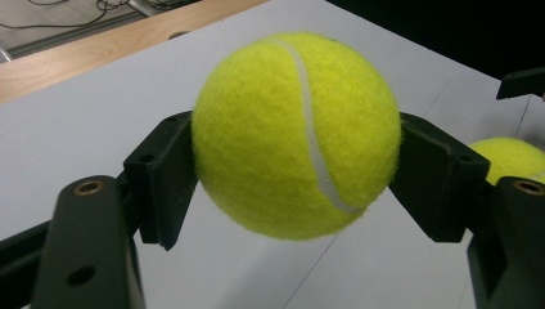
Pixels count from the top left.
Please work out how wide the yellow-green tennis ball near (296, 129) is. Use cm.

Around 5.1 cm, I'd say.

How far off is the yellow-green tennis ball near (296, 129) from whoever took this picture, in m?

Around 0.058 m.

